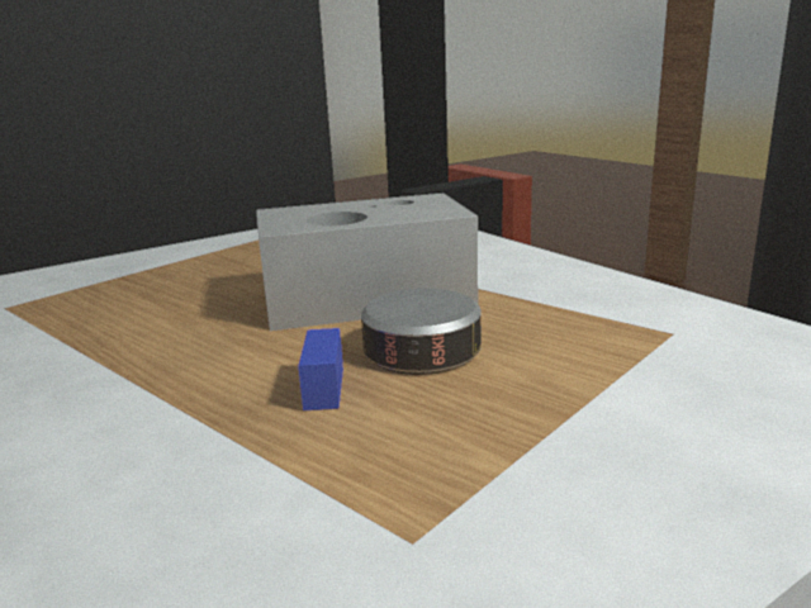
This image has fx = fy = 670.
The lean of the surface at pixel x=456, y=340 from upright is 0°.
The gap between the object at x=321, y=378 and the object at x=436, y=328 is 2 centimeters.
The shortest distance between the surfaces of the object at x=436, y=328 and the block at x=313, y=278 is 3 centimeters.
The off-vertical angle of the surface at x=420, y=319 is 90°.
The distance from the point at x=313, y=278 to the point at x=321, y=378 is 14 centimeters.
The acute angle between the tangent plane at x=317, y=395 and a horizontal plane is 90°.
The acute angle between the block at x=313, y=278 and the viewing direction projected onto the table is 78°.
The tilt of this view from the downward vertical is 70°.
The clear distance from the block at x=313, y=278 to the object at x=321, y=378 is 9 centimeters.
